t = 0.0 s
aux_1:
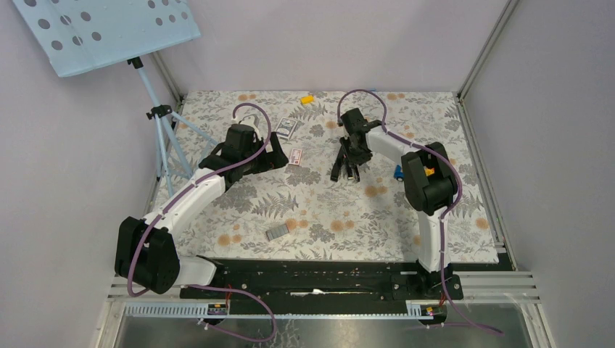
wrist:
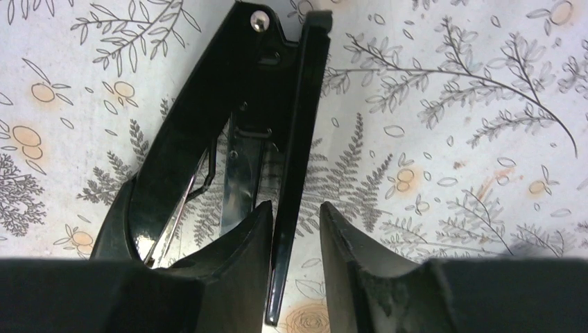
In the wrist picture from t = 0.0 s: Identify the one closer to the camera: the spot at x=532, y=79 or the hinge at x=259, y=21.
the hinge at x=259, y=21
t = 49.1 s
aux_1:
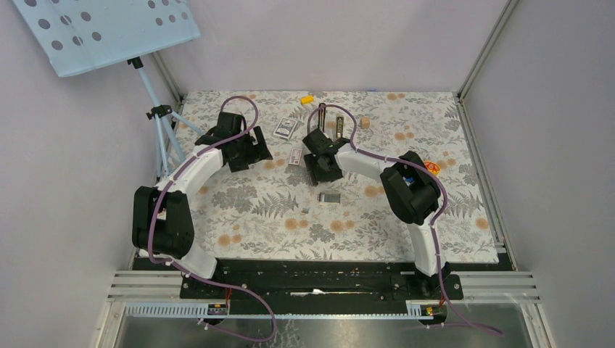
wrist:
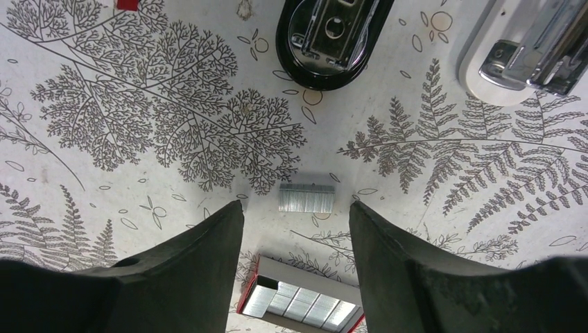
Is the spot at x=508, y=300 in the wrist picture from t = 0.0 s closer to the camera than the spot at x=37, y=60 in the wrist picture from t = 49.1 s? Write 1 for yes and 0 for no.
1
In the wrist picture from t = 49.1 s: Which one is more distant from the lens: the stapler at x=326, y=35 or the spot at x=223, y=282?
the spot at x=223, y=282
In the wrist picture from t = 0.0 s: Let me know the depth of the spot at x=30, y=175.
~5.6 inches
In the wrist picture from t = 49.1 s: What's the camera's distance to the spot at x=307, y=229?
~6.3 inches
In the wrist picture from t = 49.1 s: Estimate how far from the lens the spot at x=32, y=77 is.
~5.0 inches
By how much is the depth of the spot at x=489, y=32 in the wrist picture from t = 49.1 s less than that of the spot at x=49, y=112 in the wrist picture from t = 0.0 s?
0.9 inches
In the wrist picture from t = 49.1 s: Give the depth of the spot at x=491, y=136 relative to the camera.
~5.2 inches
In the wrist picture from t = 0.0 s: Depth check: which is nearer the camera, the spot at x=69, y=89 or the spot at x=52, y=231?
the spot at x=69, y=89
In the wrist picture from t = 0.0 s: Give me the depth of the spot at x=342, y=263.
~3.0 inches
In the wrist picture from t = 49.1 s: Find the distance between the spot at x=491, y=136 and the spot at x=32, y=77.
~8.0 inches
